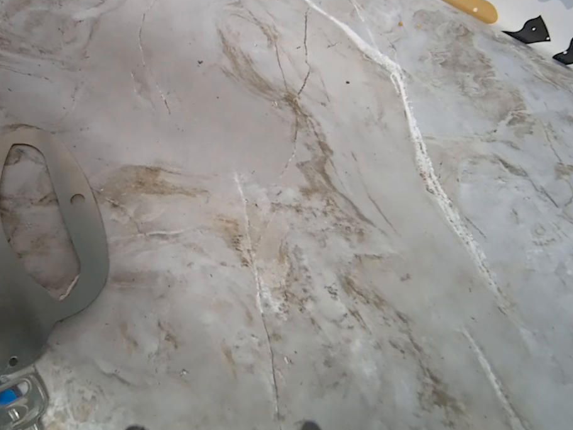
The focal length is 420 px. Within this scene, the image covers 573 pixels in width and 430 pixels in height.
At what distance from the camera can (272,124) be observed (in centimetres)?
30.1

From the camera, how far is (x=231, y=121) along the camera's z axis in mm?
293

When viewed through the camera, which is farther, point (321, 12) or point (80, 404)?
point (321, 12)

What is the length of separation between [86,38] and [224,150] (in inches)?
5.43

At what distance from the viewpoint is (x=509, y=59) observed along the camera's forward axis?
402 millimetres

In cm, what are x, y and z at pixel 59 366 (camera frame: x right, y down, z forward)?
(-11.2, 7.0, 19.4)

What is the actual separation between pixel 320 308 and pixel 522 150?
8.26 inches

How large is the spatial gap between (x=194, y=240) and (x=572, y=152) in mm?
300

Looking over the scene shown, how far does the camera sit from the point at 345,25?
0.38 meters

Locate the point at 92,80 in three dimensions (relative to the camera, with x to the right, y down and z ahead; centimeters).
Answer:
(-13.8, -8.9, 28.0)

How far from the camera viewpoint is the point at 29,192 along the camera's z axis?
9.05 inches

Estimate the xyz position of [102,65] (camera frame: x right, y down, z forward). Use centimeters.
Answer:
(-13.5, -10.1, 28.8)

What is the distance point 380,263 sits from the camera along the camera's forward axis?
27.0 centimetres

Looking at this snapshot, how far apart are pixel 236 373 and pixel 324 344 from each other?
0.167ft

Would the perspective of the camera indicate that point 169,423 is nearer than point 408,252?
Yes

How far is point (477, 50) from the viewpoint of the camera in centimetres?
39.9

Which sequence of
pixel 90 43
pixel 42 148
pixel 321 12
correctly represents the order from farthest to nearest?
pixel 321 12
pixel 90 43
pixel 42 148

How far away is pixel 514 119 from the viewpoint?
1.196ft

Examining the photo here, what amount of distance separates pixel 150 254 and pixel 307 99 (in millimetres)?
163

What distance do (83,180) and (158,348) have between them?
0.11 metres

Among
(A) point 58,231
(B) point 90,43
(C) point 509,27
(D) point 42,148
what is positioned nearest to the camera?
(A) point 58,231

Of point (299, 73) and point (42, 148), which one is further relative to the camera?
point (299, 73)

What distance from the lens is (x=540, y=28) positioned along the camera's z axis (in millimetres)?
442
